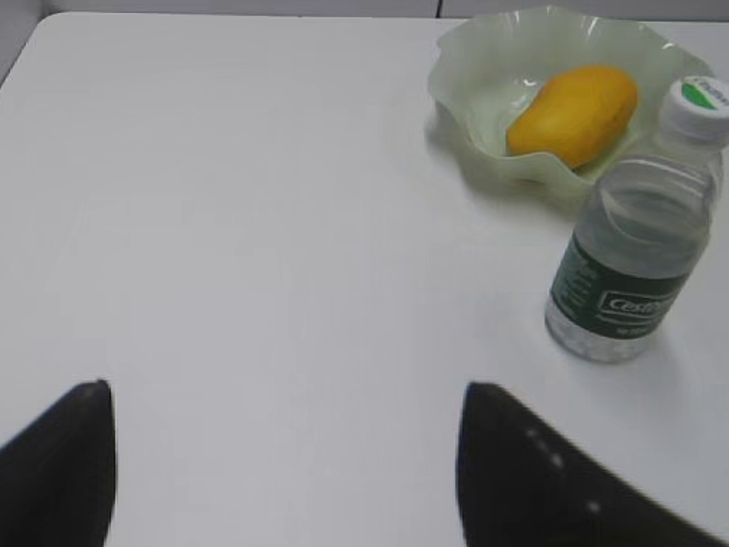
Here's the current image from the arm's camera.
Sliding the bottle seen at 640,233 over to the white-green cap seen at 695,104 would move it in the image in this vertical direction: up.
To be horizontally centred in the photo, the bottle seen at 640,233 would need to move left.
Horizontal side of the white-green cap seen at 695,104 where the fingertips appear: left
